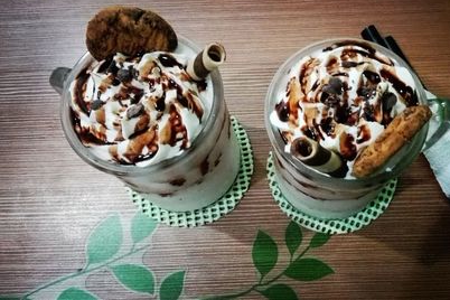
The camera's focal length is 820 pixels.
the glass mug at column 334, row 188 depth (from camera) (millimetres): 519
the round cookie at column 128, row 33 depth (from camera) (millimetres): 534
the surface at column 6, row 9 depth (from camera) (millimetres): 667
the tall glass mug with cookie at column 149, row 110 depth (from camera) (millimetres): 515
the green crochet coaster at column 331, row 224 depth (from camera) (millimetres): 591
the surface at column 179, row 240 depth (from camera) (millimetres): 593
the surface at column 401, row 41 depth (from camera) (millimetres): 644
